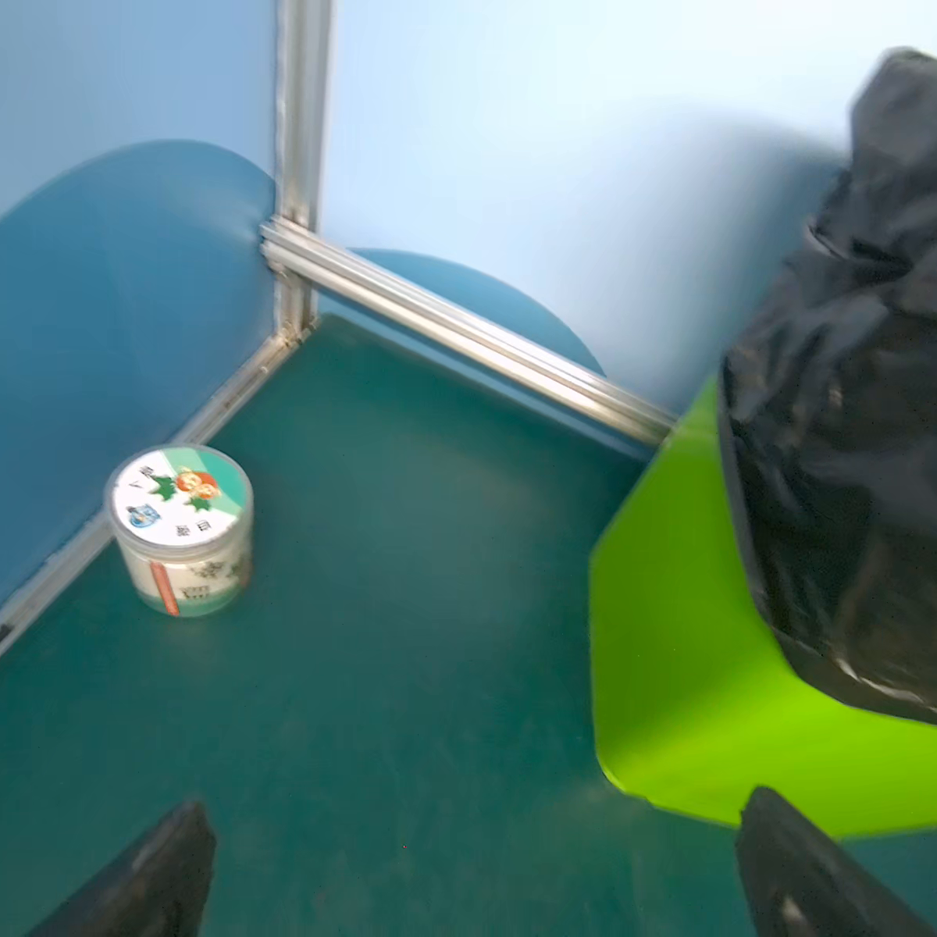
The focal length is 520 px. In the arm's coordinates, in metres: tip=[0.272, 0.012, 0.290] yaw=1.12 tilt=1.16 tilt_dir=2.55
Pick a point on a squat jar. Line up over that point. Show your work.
Squat jar: pixel (183, 529)
Going straight down, the gripper lands at: (320, 923)
Gap right in the picture ≈ -0.117 m
Gap up in the picture ≈ 0.175 m
Picture right, in the arm's axes = (cos(yaw), sin(yaw)) = (cos(1.12), sin(1.12)) = (0.436, 0.900)
Picture up, in the arm's axes = (-sin(yaw), cos(yaw)) = (-0.900, 0.436)
Move = gap right * picture right + gap up * picture up = -0.117 * (0.436, 0.900) + 0.175 * (-0.900, 0.436) = (-0.209, -0.029) m
New position = tip + move = (0.272, 0.012) + (-0.209, -0.029) = (0.063, -0.017) m
Length of the move = sqrt((-0.209)^2 + (-0.029)^2) = 0.211 m
Lined up to begin with (within 0.02 m)? 0.211 >= 0.02, so no
